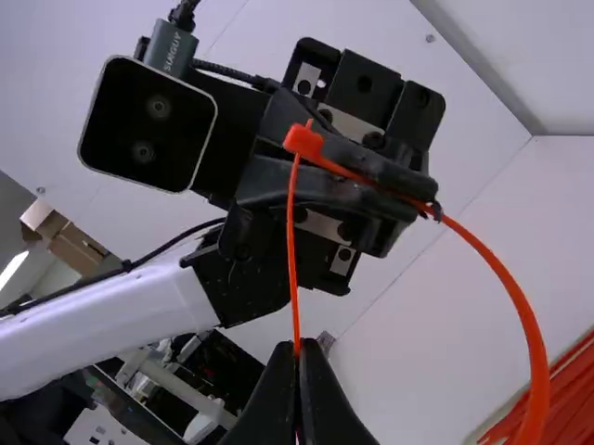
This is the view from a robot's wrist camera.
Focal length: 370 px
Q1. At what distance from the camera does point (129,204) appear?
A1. Approximately 28.6 in

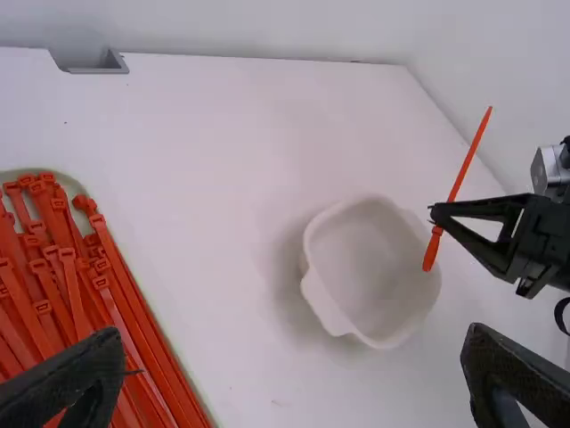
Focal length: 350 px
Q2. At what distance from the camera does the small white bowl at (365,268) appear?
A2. Approximately 16.1 in

